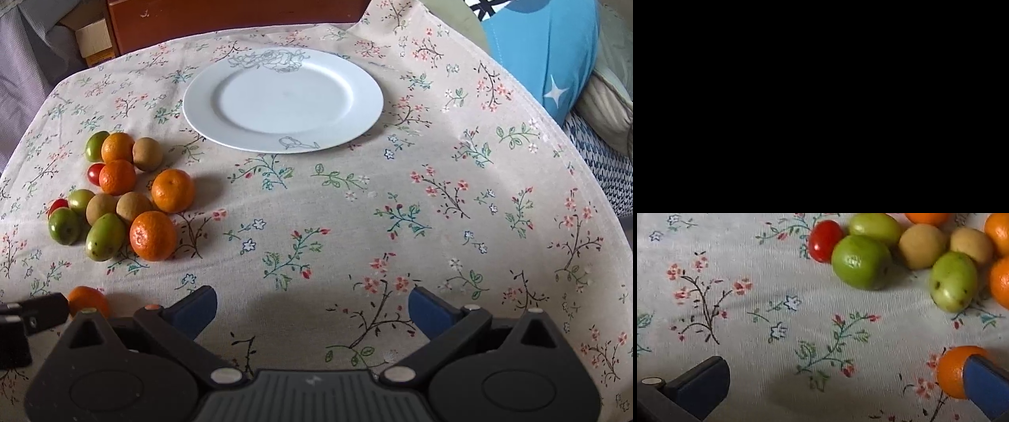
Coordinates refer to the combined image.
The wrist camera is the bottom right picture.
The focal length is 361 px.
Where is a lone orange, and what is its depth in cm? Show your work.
Pixel: (952, 370)
Edges: (945, 394), (970, 345)
Apparent size = sqrt((970 - 945)**2 + (394 - 345)**2) = 55 px
Physical size ~ 2.7 cm
Depth = focal length * physical size / apparent size = 361 * 2.7 / 55 = 17.7 cm
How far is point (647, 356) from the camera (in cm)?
16.8
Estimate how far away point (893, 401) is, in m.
0.17
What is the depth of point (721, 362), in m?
0.13
